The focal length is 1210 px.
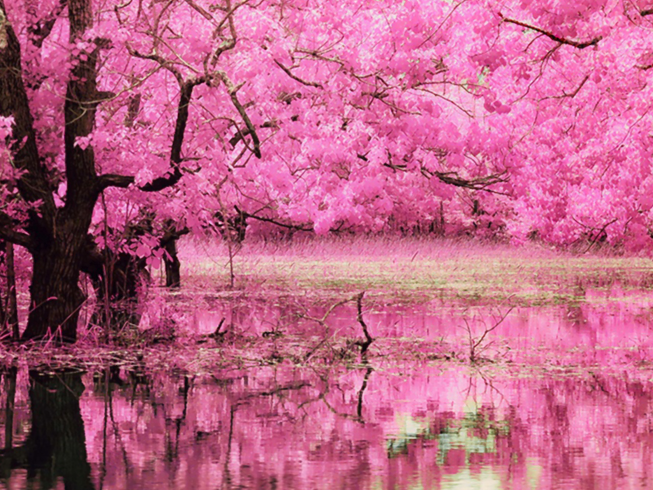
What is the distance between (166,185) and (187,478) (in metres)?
10.5

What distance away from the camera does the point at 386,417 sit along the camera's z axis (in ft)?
37.3

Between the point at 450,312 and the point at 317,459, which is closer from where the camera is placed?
the point at 317,459

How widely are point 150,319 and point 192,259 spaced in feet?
103

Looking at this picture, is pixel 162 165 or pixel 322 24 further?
pixel 322 24

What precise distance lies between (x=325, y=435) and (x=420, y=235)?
5073 cm

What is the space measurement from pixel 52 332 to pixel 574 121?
21.2 meters

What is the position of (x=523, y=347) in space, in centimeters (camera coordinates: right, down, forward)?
(287, 150, 1793)

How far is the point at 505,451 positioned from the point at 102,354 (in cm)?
900

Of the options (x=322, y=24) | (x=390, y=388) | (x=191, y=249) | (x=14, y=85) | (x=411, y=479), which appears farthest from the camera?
(x=191, y=249)

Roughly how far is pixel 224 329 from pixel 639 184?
20.2 meters

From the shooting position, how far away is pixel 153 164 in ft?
59.6

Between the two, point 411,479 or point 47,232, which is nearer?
point 411,479

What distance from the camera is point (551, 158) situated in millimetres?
41723

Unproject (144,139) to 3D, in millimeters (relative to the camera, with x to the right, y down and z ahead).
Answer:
(-2873, -1662, 19047)

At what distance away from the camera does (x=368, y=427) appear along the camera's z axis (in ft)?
35.3

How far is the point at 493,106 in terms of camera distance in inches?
787

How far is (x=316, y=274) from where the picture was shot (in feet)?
132

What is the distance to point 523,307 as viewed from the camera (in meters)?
26.6

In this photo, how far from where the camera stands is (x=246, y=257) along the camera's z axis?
5274 centimetres

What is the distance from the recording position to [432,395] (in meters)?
13.1

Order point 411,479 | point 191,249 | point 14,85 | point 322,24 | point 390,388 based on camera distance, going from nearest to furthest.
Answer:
1. point 411,479
2. point 390,388
3. point 14,85
4. point 322,24
5. point 191,249

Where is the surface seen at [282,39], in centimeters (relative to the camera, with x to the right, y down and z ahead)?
(-71, -331, 1950)
